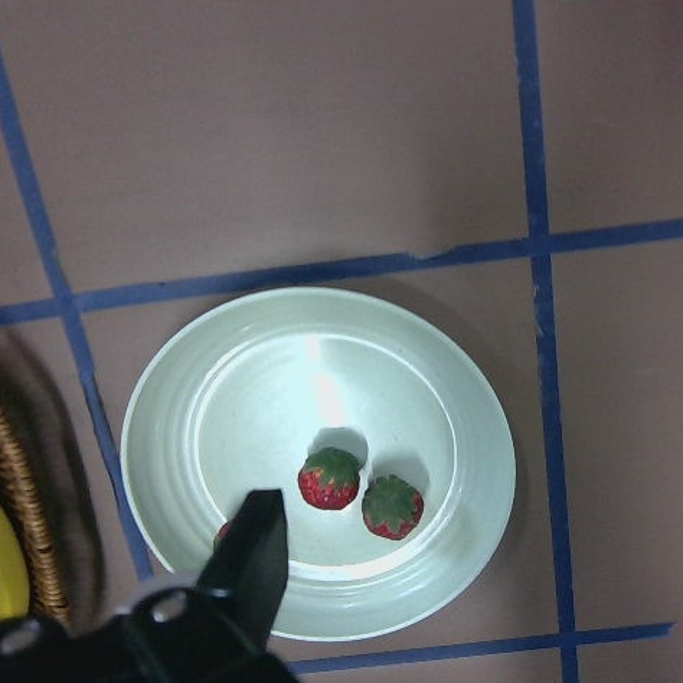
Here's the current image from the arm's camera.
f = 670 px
Prompt: In the left-right direction, how far is the strawberry seen at (392, 503) from the fingers?
Response: Left: 3.9 cm.

Prompt: So how far away from us is the strawberry seen at (392, 503) in this picture?
Response: 34.9 cm.

Prompt: If I wanted my jaws lined up with the plate seen at (284, 373), how far would I slide sideways?
Response: Left: 9.5 cm.

Prompt: How far does the hand need to go straight ahead to be even with the plate seen at (284, 373)?
Response: 18.7 cm.

